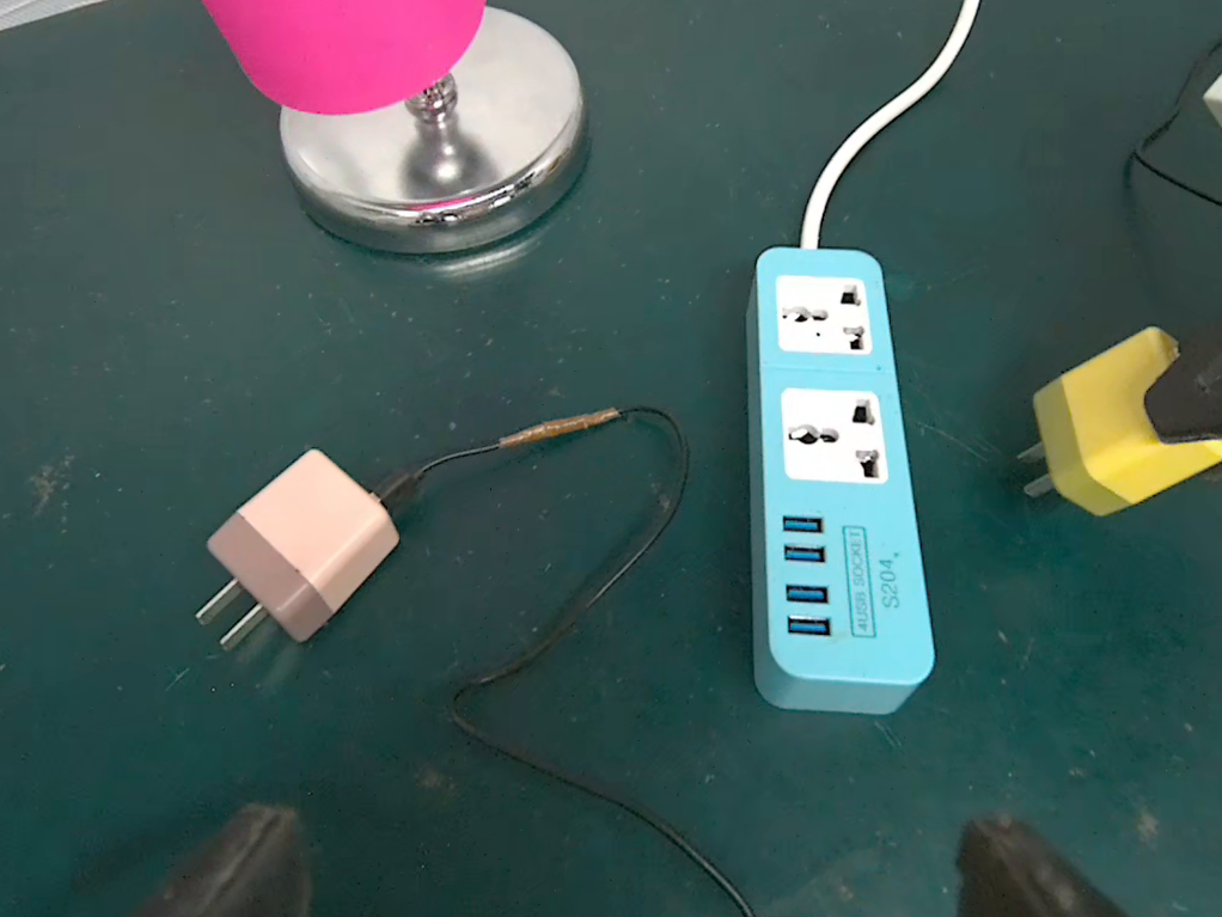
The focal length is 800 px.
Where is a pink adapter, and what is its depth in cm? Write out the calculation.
Position in the image: (304, 544)
Edge pixels: (240, 508), (335, 611)
Size in the image = √((335 - 240)² + (611 - 508)²) = 140 px
Real size ≈ 4.5 cm
Distance from the camera = focal length × real size / size in the image = 800 × 4.5 / 140 = 25.7 cm
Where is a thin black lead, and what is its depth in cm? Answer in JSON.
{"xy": [685, 469], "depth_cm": 29.6}
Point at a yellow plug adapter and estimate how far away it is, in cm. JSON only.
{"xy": [1092, 419], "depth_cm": 25.3}
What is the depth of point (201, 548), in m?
0.28
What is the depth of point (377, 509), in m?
0.27
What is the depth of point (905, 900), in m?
0.23
